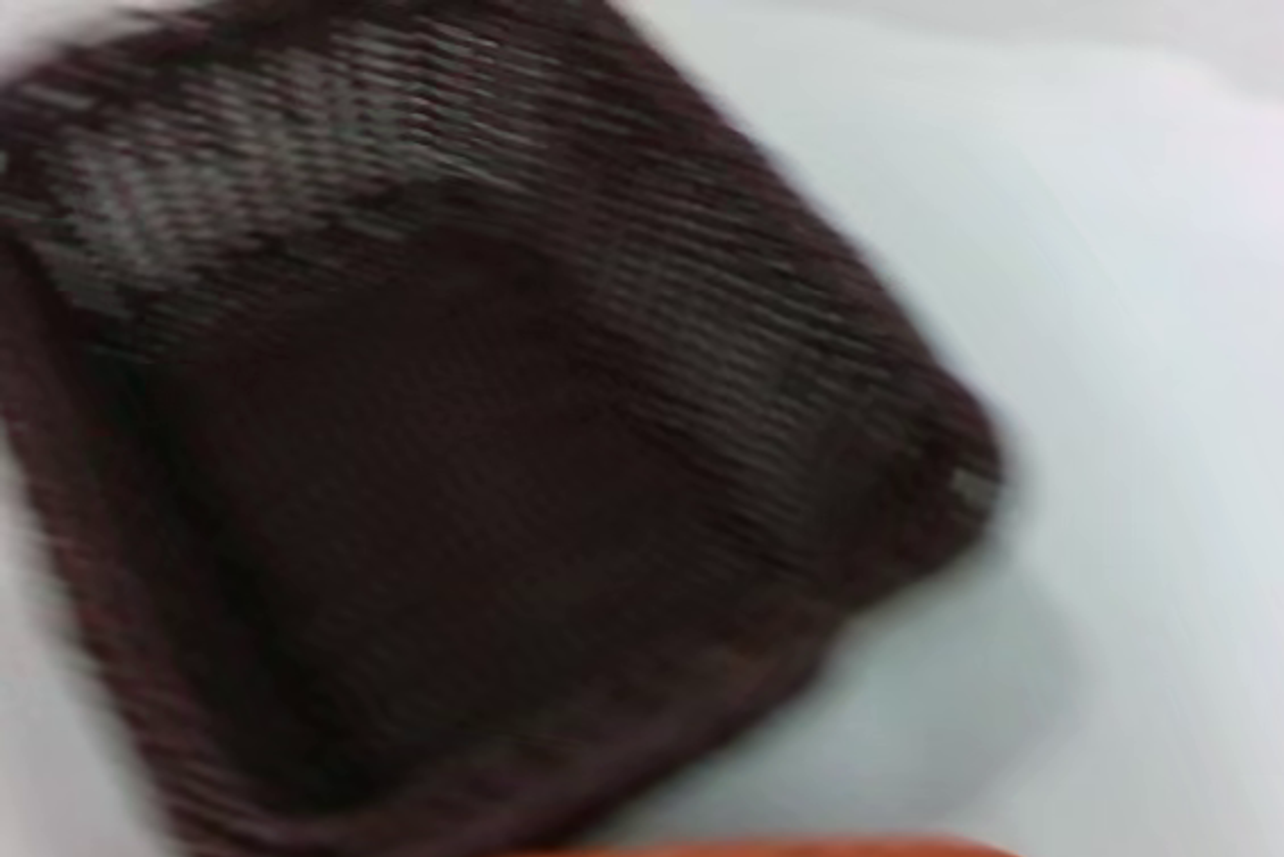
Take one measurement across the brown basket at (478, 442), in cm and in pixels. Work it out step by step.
Actual span ≈ 20.4 cm
Opposite edges: (61, 569), (802, 208)
Span in the image = √((802 - 61)² + (569 - 208)²) = 824 px
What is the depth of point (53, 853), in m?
0.359
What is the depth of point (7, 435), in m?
0.337
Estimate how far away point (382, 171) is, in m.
0.475
